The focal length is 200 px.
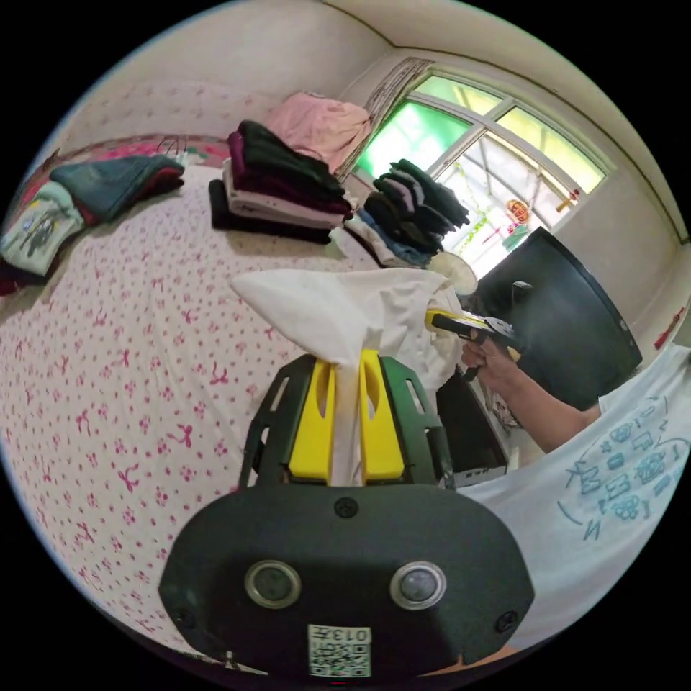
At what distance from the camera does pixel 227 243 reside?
33.8 centimetres

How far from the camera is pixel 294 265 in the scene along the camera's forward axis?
42.1 cm

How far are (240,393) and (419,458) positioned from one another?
22.6cm

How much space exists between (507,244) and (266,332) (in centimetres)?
408.7

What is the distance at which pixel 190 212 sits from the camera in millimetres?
316

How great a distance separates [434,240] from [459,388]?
23.44 inches

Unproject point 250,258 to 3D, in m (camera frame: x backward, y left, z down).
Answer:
(-0.356, 0.197, -0.184)

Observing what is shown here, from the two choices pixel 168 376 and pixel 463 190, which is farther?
pixel 463 190

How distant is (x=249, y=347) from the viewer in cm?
26.4

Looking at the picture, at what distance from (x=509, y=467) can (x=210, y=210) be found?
3.857 ft

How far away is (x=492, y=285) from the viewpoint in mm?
866

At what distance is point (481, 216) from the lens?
9.276 ft

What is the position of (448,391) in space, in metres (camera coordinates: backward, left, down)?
(-0.646, -0.346, 0.143)

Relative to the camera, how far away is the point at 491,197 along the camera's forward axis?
258.2cm

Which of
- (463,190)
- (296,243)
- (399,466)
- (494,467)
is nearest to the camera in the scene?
(399,466)

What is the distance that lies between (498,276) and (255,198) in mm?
1088

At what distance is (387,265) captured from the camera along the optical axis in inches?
27.78

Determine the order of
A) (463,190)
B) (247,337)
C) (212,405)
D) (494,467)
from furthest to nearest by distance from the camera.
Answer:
(463,190) → (494,467) → (247,337) → (212,405)

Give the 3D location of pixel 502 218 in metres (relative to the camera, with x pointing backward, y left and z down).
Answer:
(-2.559, -2.785, -2.382)

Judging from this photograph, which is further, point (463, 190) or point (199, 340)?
point (463, 190)

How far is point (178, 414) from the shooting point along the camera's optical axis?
0.546 feet

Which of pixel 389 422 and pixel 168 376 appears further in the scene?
pixel 168 376

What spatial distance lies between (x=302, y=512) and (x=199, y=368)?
0.776ft
